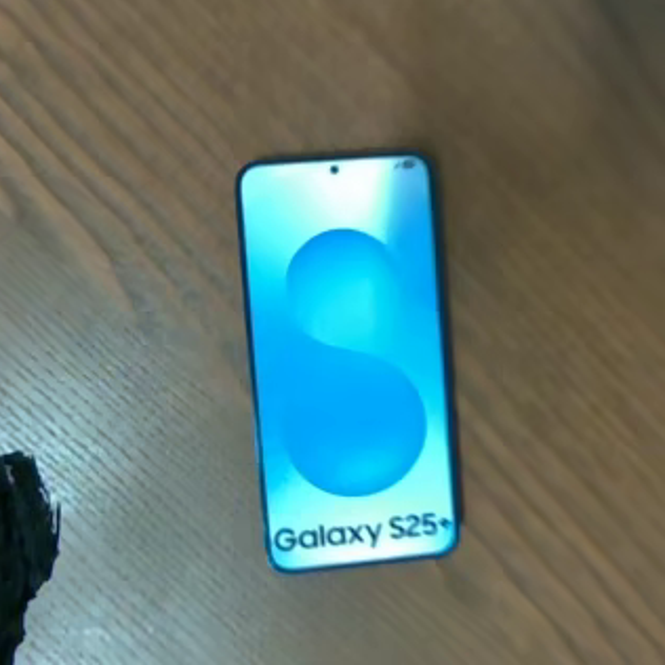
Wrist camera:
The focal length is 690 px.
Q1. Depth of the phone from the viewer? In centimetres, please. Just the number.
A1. 26.2

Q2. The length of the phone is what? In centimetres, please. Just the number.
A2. 15.9

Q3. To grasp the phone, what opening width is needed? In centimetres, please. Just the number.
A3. 7.7

